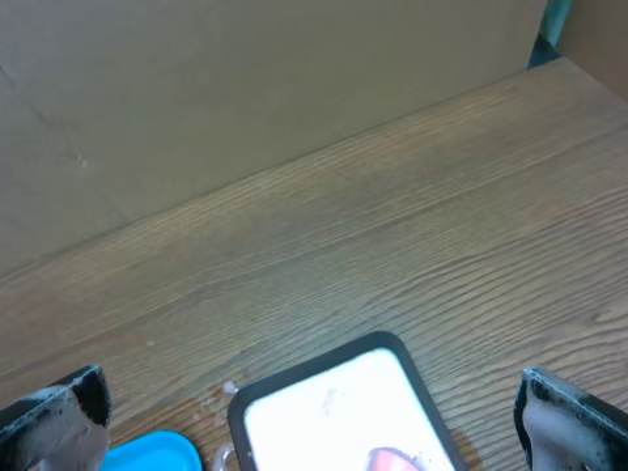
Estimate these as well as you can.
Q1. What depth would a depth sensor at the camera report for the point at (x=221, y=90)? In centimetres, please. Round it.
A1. 53 cm

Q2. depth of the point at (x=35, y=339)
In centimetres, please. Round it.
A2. 55 cm

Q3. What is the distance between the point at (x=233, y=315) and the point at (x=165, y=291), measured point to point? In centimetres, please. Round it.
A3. 11 cm

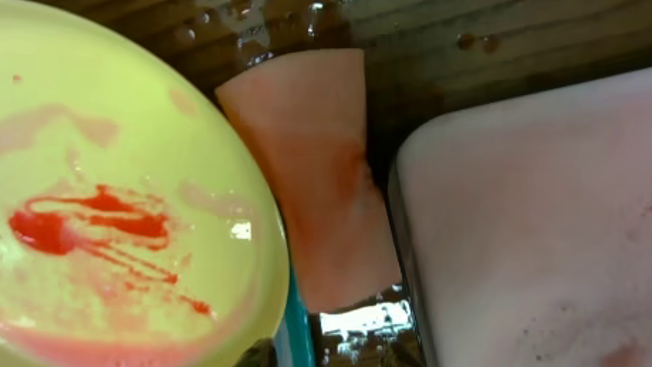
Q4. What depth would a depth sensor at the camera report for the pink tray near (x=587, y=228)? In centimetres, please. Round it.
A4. 19 cm

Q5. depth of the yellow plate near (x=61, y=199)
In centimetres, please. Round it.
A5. 19 cm

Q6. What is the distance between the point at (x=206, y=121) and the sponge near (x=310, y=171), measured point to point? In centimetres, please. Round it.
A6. 4 cm

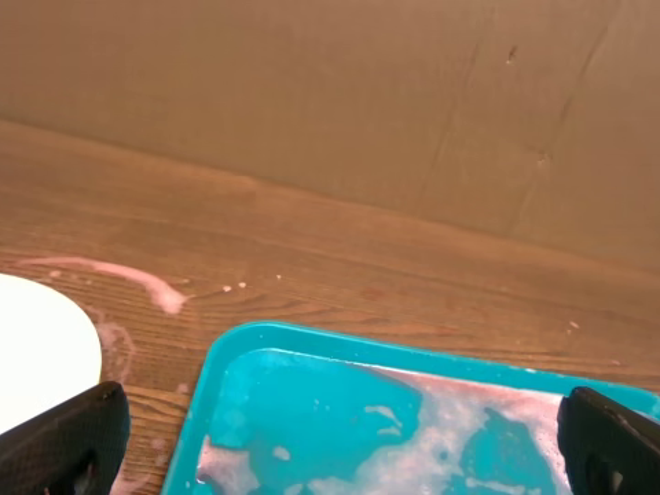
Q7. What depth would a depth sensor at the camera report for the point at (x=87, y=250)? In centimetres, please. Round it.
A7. 39 cm

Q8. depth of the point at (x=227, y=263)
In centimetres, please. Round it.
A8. 43 cm

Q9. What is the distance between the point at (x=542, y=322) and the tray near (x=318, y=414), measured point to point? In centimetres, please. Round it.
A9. 29 cm

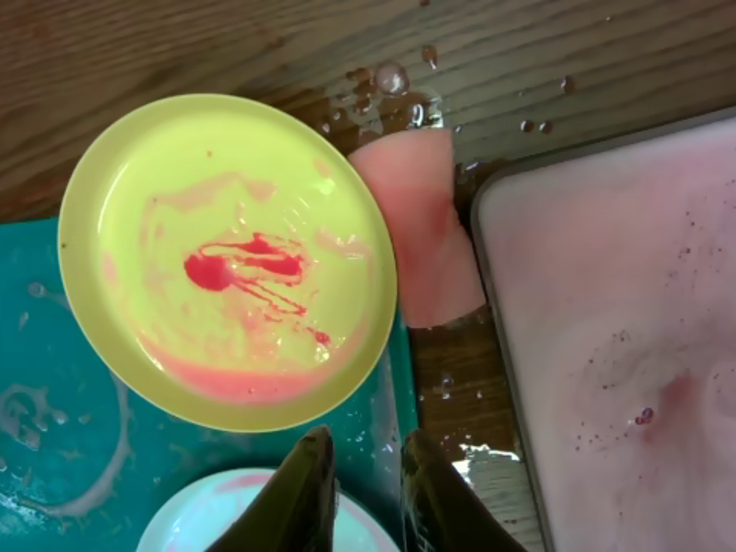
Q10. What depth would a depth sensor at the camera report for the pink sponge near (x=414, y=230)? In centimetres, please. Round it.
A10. 25 cm

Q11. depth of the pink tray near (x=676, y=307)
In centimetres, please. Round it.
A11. 26 cm

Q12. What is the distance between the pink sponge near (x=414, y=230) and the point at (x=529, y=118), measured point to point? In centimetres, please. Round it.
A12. 9 cm

